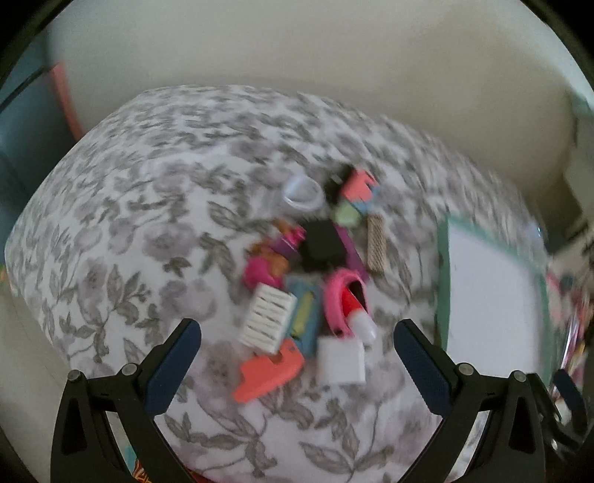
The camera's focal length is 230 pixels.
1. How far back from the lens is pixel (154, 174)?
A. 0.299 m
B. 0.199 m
A.
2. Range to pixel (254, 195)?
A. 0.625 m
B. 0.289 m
B.
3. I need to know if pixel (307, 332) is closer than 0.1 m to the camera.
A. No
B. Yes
A.
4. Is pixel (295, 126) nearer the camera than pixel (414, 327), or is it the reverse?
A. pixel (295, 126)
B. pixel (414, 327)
B.
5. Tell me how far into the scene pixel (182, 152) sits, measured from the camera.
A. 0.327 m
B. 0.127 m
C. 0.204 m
A.
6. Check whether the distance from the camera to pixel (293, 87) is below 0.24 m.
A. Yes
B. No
B.
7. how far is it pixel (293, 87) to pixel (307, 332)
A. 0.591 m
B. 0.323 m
A.
